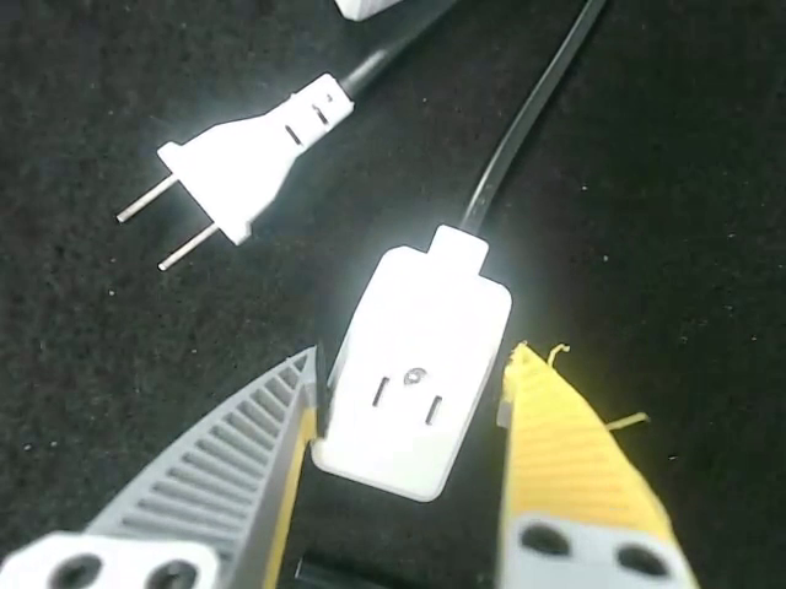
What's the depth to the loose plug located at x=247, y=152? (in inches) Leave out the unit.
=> 4.7
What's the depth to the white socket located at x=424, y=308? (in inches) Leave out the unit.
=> 4.7
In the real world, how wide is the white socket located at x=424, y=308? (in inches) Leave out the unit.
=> 1.3
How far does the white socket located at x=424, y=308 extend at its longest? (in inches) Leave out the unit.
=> 2.3
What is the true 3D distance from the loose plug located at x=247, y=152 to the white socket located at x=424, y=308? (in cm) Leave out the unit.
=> 5.0
